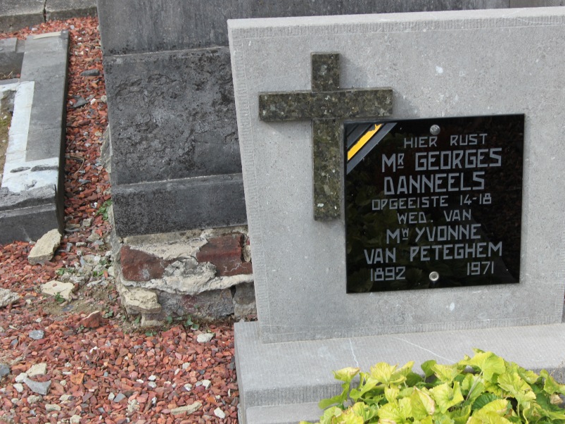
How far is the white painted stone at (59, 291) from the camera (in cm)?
378.5
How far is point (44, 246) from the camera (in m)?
4.051
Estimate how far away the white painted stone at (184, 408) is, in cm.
306.6
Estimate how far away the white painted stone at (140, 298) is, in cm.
354.5
